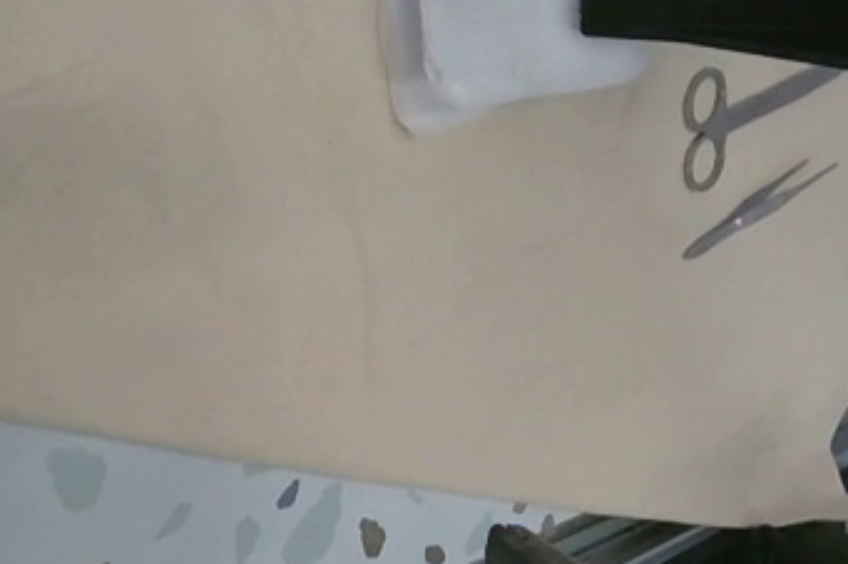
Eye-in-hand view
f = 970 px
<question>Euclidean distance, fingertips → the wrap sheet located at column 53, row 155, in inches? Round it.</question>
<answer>The fingertips are 5 in from the wrap sheet located at column 53, row 155.</answer>
